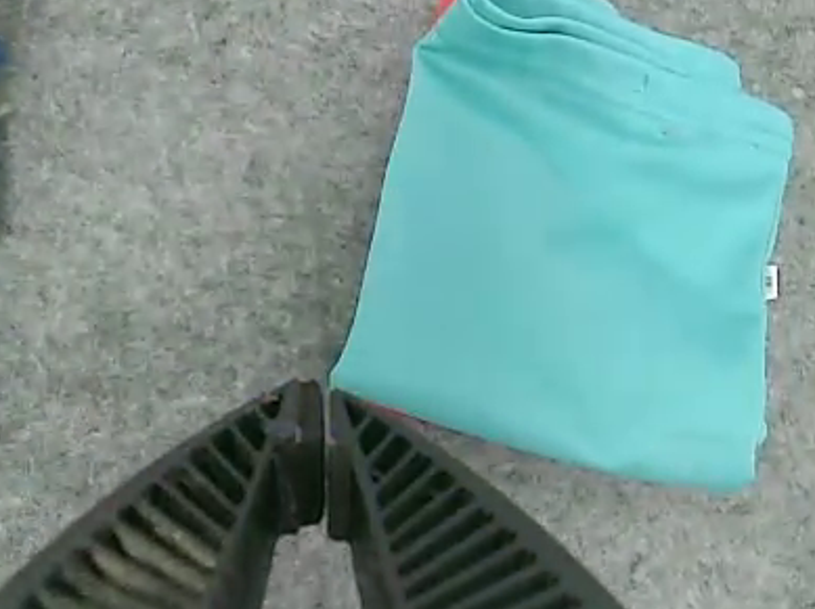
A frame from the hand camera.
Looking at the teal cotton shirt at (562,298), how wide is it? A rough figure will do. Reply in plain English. 5 in or so.
